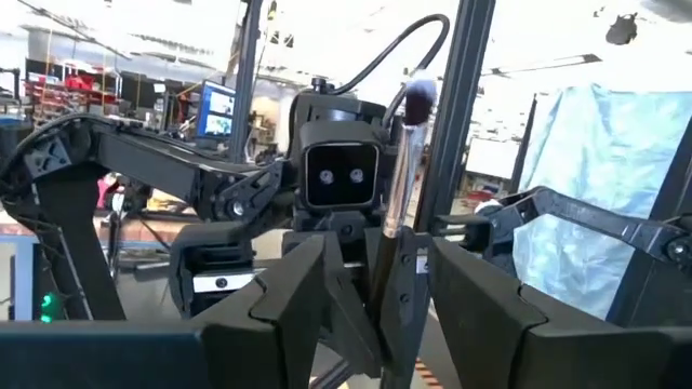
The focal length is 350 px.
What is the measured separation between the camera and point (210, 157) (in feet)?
1.118

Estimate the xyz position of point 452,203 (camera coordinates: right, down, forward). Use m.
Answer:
(0.135, 0.008, 0.454)

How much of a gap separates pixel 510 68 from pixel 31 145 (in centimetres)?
413.3

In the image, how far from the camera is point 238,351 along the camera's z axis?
0.041 m

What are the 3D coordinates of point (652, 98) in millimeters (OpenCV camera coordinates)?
(1354, -438, 1540)

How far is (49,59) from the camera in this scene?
444.5 centimetres

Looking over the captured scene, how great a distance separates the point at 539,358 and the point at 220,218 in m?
0.284

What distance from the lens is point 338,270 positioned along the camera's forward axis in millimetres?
175

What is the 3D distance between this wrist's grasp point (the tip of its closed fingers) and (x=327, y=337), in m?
0.085

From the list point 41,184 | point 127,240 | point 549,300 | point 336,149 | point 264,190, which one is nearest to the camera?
point 549,300

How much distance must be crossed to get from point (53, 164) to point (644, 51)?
376.5cm

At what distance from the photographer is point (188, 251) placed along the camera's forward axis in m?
0.191

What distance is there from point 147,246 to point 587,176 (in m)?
2.075

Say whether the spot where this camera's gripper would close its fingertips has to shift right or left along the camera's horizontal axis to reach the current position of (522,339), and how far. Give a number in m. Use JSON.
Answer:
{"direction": "right", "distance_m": 0.020}

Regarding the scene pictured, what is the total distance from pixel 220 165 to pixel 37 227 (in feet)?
0.718

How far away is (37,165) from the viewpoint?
341 mm

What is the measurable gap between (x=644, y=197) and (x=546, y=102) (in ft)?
2.668

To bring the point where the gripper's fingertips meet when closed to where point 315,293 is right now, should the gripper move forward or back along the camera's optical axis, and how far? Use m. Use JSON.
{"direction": "back", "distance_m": 0.025}

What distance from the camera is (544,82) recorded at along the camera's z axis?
3.434 meters

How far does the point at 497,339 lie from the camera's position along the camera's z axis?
0.220ft

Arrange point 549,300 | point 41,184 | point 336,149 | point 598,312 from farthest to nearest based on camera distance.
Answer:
1. point 598,312
2. point 41,184
3. point 336,149
4. point 549,300

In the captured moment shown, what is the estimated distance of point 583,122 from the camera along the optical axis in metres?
1.829

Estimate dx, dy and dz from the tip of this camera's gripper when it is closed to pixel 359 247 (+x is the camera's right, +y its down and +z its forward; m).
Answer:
(-0.003, 0.011, 0.101)

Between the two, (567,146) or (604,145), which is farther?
(567,146)

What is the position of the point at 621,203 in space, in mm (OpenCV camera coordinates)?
(1318, 31, 1672)

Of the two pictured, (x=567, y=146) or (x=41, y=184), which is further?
(x=567, y=146)

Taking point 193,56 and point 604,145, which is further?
point 193,56
